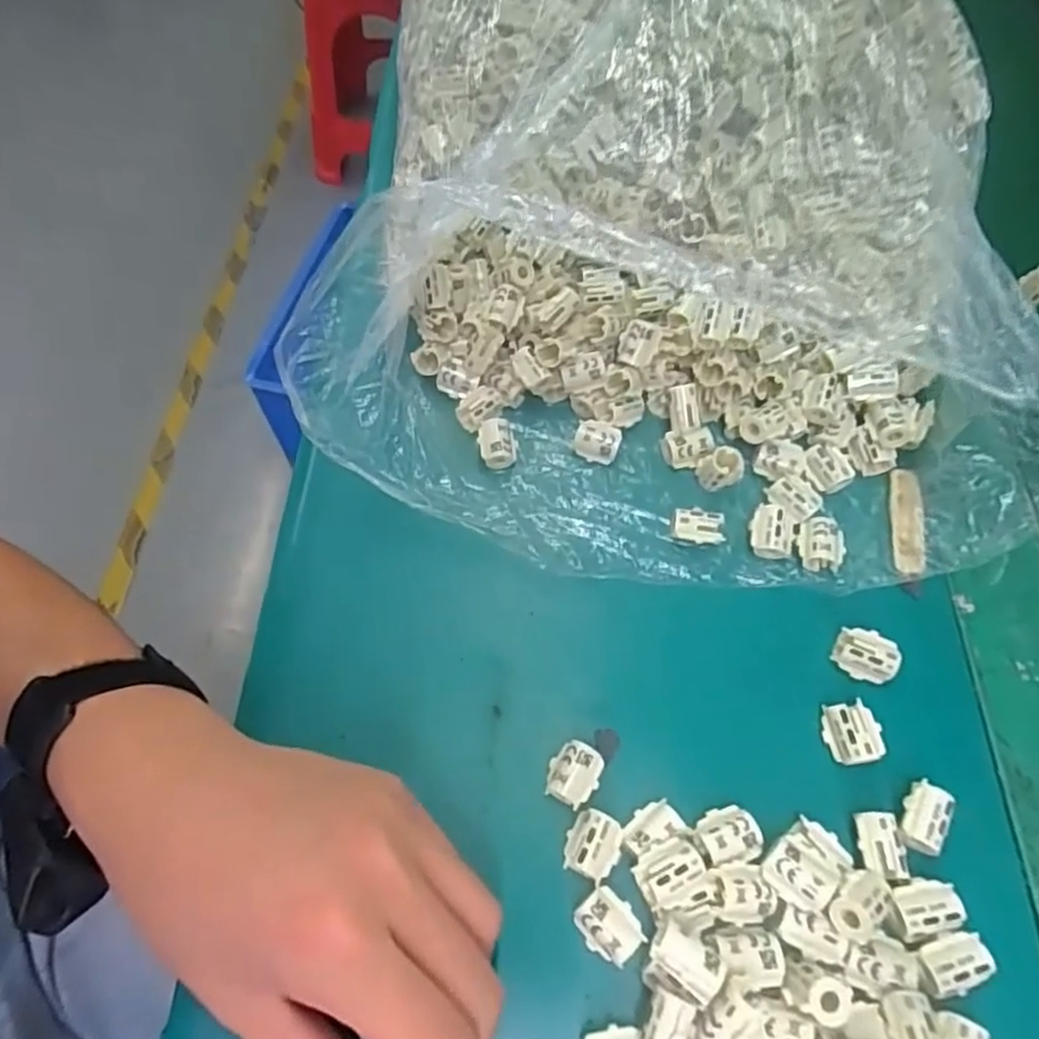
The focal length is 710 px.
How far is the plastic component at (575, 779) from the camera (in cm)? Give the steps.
Edges: (592, 745), (557, 801)
Real size ≈ 2.5 cm
Size in pixels = sqrt((592 - 557)^2 + (801 - 745)^2) = 66 px
Depth = focal length * real size / size in pixels = 710 * 2.5 / 66 = 26.9 cm
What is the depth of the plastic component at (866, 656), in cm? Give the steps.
Edges: (830, 656), (902, 656)
Real size ≈ 2.9 cm
Size in pixels = 902 - 830 = 72 px
Depth = focal length * real size / size in pixels = 710 * 2.9 / 72 = 28.6 cm
